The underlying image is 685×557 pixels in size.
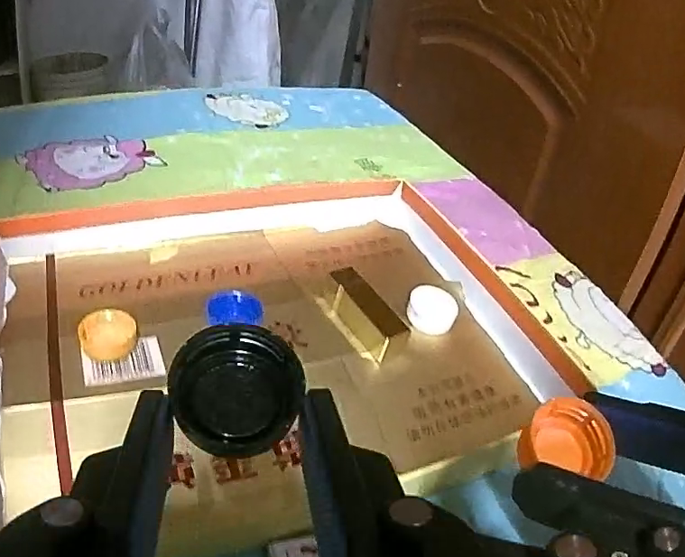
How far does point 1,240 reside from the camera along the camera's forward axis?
0.302m

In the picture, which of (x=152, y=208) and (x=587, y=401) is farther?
(x=152, y=208)

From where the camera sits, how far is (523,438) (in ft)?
0.501

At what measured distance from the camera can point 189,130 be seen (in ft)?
1.690

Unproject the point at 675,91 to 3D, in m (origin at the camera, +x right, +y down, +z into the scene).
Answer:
(0.403, -0.209, 0.541)

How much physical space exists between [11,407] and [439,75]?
37.71 inches

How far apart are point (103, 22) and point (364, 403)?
204.5cm

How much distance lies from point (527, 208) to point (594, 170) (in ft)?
0.510

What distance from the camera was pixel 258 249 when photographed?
1.211 ft

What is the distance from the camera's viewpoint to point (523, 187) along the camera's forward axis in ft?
2.733

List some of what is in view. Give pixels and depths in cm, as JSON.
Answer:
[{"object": "small orange cap", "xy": [107, 334], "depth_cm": 26.1}, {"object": "colourful cartoon cloth", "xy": [245, 147], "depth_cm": 49.8}, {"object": "shallow cardboard tray", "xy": [458, 372], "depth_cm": 31.1}, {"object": "white cap", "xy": [430, 310], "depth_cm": 32.7}, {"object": "blue cap", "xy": [234, 307], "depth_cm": 29.1}, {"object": "gold bar-shaped box", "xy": [367, 325], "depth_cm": 30.2}]

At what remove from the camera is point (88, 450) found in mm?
220

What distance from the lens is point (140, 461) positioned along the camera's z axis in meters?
0.091

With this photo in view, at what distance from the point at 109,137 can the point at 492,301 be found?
0.375 m

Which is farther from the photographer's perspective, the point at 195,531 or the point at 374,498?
the point at 195,531

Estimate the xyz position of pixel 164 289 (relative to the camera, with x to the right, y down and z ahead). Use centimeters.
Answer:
(-10.6, 0.7, 31.9)

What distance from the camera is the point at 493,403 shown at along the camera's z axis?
296mm

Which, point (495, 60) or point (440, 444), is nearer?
point (440, 444)
